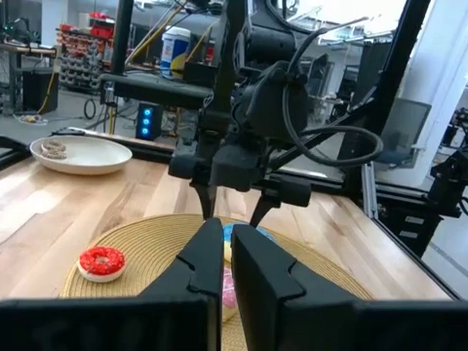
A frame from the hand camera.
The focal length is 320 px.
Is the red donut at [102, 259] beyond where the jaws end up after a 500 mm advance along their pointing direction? no
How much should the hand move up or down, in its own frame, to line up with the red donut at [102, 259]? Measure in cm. down: 14.1 cm
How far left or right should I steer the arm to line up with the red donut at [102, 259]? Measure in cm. left: 11.6 cm
